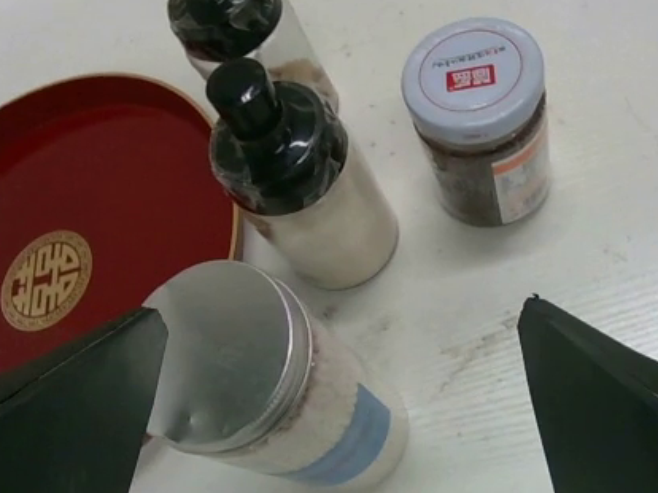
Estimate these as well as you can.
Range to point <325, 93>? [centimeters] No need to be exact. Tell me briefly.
The camera is 39 centimetres from point <325, 93>.
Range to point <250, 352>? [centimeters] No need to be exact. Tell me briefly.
The camera is 18 centimetres from point <250, 352>.
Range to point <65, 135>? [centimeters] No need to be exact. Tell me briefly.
The camera is 47 centimetres from point <65, 135>.
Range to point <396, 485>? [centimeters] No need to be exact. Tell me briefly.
The camera is 29 centimetres from point <396, 485>.
